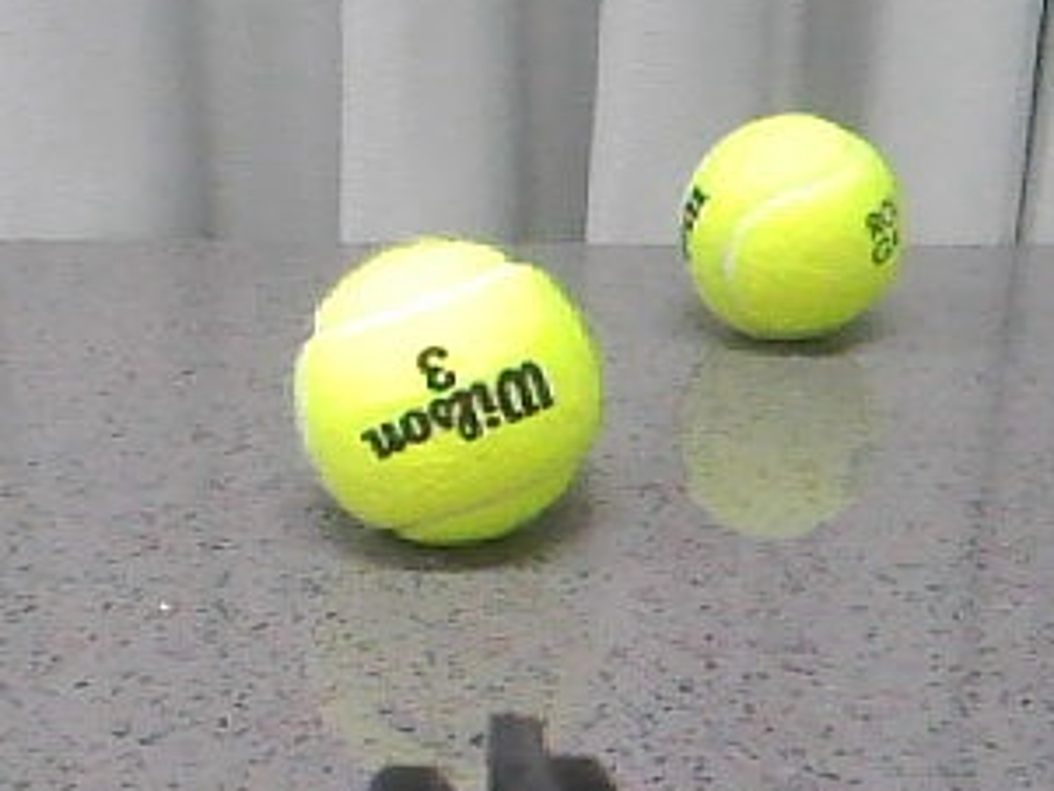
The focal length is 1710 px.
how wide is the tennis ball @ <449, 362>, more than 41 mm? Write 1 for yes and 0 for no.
1
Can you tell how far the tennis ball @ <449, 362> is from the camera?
0.374 m
